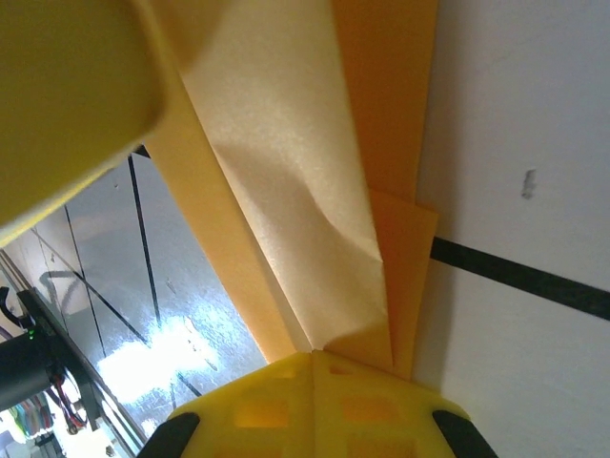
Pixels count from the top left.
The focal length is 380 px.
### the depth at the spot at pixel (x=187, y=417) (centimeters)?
6.3 cm.

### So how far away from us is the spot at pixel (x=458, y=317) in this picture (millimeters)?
63 mm.

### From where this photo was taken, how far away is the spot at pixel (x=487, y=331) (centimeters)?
6.0 cm.

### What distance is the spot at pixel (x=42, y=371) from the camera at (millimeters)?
364 mm.

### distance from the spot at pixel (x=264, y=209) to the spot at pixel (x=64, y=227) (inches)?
7.8 in.

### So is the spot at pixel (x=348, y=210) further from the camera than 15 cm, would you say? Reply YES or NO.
NO.

